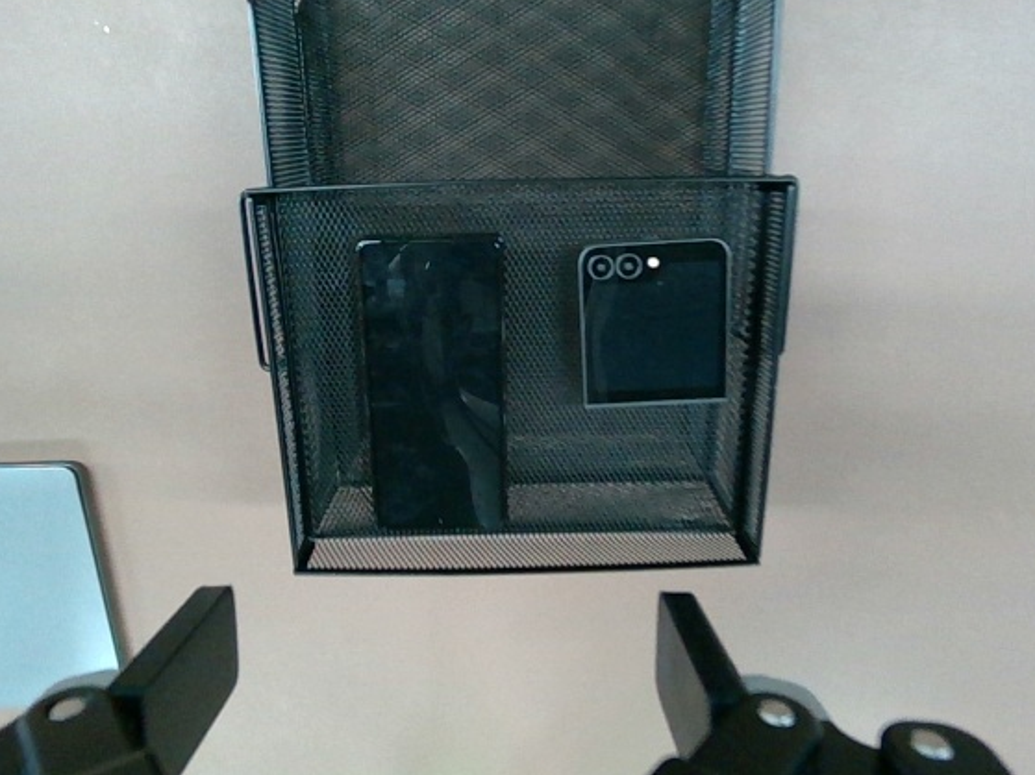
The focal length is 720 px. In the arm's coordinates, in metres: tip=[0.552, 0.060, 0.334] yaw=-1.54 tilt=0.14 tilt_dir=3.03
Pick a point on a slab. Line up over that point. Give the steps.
Slab: at (432, 380)
Where the gripper would land: (482, 368)
Error right in the picture ≈ -0.025 m
Error up in the picture ≈ -0.005 m
Picture right, in the arm's axes = (cos(yaw), sin(yaw)) = (cos(-1.54), sin(-1.54)) = (0.031, -1.000)
Picture up, in the arm's axes = (-sin(yaw), cos(yaw)) = (1.000, 0.031)
Move = error right · picture right + error up · picture up = -0.025 · (0.031, -1.000) + (-0.005) · (1.000, 0.031) = (-0.006, 0.025) m
Goal = tip + move = (0.552, 0.060) + (-0.006, 0.025) = (0.546, 0.085) m
Length of the move = √((-0.006)² + 0.025²) = 0.026 m
Lined up before moving (within 0.02 m)? 0.026 ≥ 0.02, so no
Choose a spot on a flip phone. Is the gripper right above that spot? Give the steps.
Flip phone: at (656, 322)
Where the gripper would land: (482, 368)
Error right in the picture ≈ 0.085 m
Error up in the picture ≈ 0.023 m
Picture right, in the arm's axes = (cos(yaw), sin(yaw)) = (cos(-1.54), sin(-1.54)) = (0.031, -1.000)
Picture up, in the arm's axes = (-sin(yaw), cos(yaw)) = (1.000, 0.031)
Move = error right · picture right + error up · picture up = 0.085 · (0.031, -1.000) + 0.023 · (1.000, 0.031) = (0.026, -0.084) m
Goal = tip + move = (0.552, 0.060) + (0.026, -0.084) = (0.578, -0.024) m
Length of the move = √(0.026² + (-0.084)²) = 0.088 m
Lined up (within 0.02 m)? 0.088 ≥ 0.02, so no
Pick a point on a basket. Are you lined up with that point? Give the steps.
Basket: at (517, 191)
Where the gripper would land: (482, 368)
Error right in the picture ≈ 0.018 m
Error up in the picture ≈ 0.086 m
Picture right, in the arm's axes = (cos(yaw), sin(yaw)) = (cos(-1.54), sin(-1.54)) = (0.031, -1.000)
Picture up, in the arm's axes = (-sin(yaw), cos(yaw)) = (1.000, 0.031)
Move = error right · picture right + error up · picture up = 0.018 · (0.031, -1.000) + 0.086 · (1.000, 0.031) = (0.087, -0.015) m
Goal = tip + move = (0.552, 0.060) + (0.087, -0.015) = (0.639, 0.045) m
Length of the move = √(0.087² + (-0.015)²) = 0.088 m
Lined up (within 0.02 m)? 0.088 ≥ 0.02, so no
